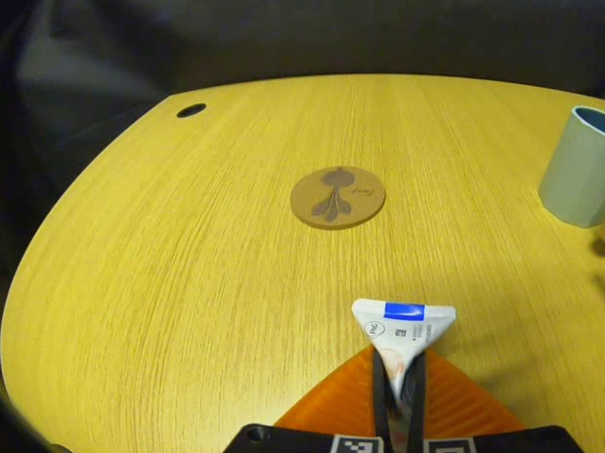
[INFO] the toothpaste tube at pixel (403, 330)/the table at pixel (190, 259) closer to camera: toothpaste tube
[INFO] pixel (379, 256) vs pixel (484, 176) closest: pixel (379, 256)
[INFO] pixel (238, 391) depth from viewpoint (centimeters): 15.9
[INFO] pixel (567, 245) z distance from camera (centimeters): 17.8
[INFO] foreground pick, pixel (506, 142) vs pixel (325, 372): pixel (325, 372)
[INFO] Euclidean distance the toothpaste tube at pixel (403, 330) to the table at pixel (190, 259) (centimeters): 17.9
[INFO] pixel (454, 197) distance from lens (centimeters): 23.9
